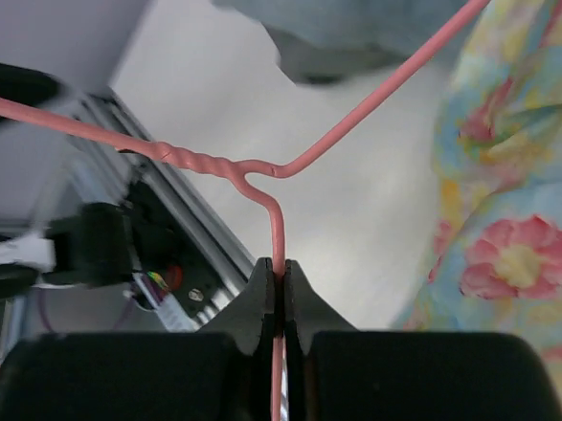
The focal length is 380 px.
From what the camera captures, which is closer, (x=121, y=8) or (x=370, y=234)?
(x=370, y=234)

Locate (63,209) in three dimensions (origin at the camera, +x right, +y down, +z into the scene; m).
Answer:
(-0.371, -0.002, 0.638)

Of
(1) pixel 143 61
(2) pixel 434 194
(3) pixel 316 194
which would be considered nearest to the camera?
(2) pixel 434 194

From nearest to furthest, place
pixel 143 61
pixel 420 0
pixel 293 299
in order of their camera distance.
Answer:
pixel 293 299 → pixel 420 0 → pixel 143 61

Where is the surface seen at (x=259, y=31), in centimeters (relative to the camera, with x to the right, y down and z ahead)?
(-2.4, -20.7, 43.4)

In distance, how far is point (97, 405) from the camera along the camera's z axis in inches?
1.18

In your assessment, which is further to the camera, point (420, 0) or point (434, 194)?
point (434, 194)

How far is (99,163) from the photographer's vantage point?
0.586 m

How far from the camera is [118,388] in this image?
3.1 centimetres

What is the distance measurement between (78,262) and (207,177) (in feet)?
0.576

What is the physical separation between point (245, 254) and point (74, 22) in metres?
0.425

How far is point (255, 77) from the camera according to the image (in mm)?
436

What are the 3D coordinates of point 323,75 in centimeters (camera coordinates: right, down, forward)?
(3.9, -12.4, 34.6)

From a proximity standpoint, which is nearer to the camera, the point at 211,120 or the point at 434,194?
the point at 434,194

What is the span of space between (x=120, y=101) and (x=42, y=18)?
0.454ft

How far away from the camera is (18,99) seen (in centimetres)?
17.5

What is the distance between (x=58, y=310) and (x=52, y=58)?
1.333ft

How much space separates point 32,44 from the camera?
526 millimetres

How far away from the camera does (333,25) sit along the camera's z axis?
244mm

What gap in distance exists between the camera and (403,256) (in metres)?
0.342

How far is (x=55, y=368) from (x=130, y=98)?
590 mm

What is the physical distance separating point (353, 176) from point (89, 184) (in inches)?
17.41

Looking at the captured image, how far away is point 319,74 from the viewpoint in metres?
0.342
